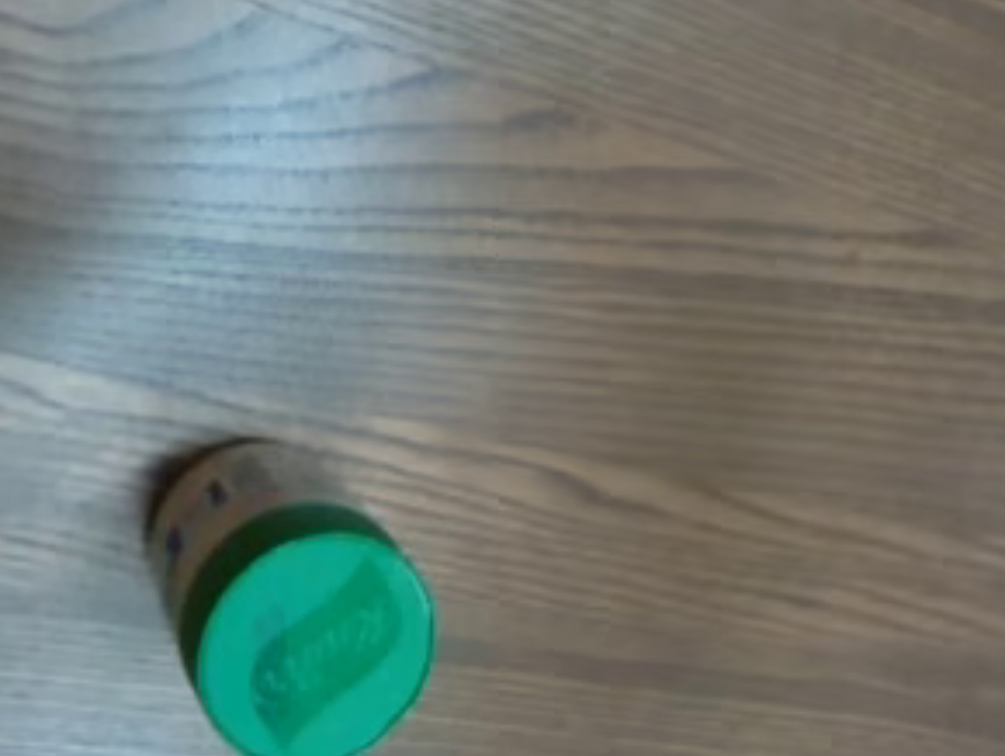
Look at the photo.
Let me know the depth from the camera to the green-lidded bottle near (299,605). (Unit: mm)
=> 289 mm
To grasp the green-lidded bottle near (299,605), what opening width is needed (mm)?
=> 61 mm
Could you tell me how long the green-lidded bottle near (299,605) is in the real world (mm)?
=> 100 mm
